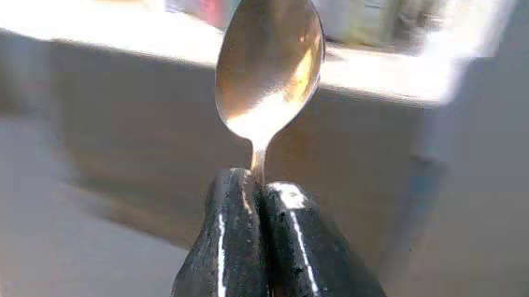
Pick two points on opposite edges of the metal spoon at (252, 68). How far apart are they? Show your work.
True size ≈ 3.5 cm
Edge pixels: (219, 54), (313, 93)
Size in pixels = sqrt((313 - 219)^2 + (93 - 54)^2) = 102 px
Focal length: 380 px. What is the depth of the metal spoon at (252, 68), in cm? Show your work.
Distance from the camera = focal length * true size / size in pixels = 380 * 3.5 / 102 = 13.0 cm
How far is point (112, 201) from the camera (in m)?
0.431
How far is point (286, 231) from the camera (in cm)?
7.1
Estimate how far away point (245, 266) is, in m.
0.063
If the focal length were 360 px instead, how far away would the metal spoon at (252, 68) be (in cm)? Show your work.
Distance from the camera = focal length * true size / size in pixels = 360 * 3.5 / 102 = 12.4 cm
